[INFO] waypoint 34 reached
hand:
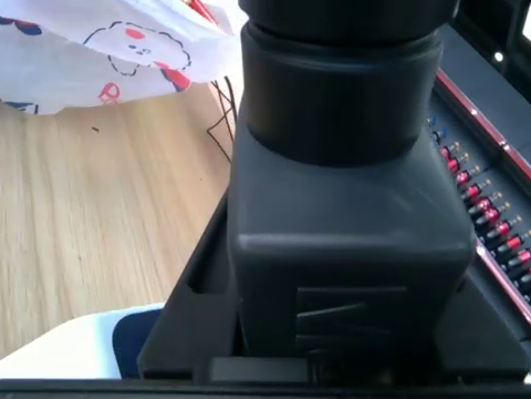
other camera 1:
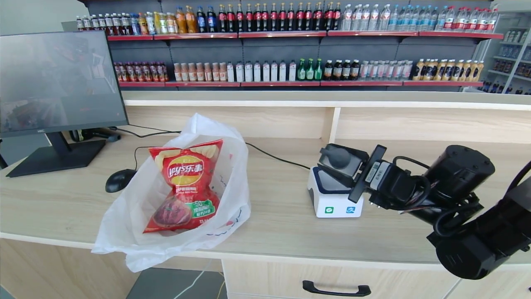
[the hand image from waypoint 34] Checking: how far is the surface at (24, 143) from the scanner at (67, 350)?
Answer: About 15.5 centimeters.
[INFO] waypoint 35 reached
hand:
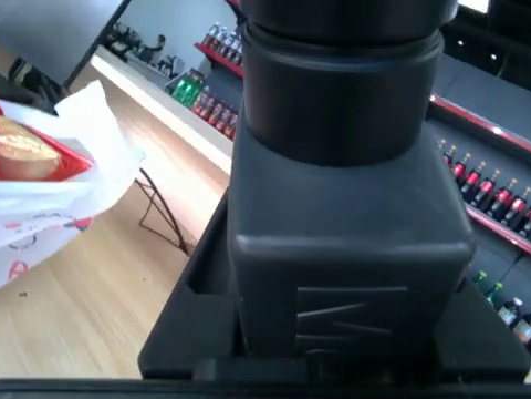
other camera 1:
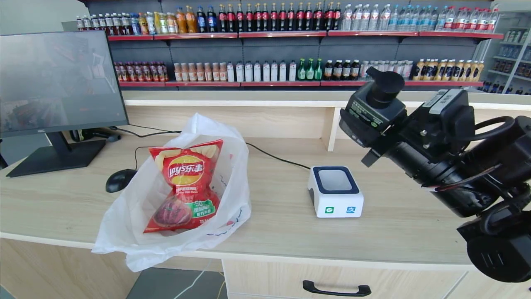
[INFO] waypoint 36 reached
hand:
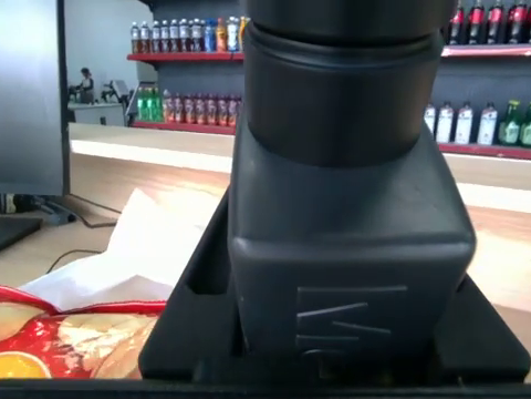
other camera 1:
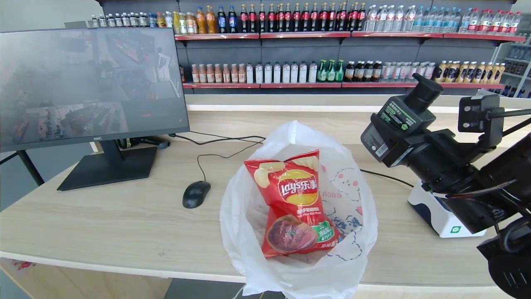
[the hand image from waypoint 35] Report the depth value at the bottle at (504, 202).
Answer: 151.4 centimeters from the camera.
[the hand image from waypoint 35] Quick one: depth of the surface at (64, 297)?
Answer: The surface at (64, 297) sits about 35.7 centimeters away.
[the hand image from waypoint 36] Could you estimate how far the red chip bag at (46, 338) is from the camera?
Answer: The camera is 20.1 centimeters from the red chip bag at (46, 338).
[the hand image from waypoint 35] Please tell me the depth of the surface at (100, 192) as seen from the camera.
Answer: Close to 30.5 centimeters.
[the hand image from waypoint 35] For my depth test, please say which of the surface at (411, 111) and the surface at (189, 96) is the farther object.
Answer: The surface at (189, 96) lies farther out.
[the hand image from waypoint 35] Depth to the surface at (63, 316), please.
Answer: Somewhere near 33.9 centimeters.
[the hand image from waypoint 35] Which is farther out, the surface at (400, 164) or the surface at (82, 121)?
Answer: Farther: the surface at (82, 121)
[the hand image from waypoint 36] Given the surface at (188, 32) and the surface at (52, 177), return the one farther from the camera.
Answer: The surface at (188, 32) is the more distant one.
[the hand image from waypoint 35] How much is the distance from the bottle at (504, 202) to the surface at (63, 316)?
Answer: About 170.5 centimeters.
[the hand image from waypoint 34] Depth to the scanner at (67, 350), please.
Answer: 12.8 centimeters from the camera.
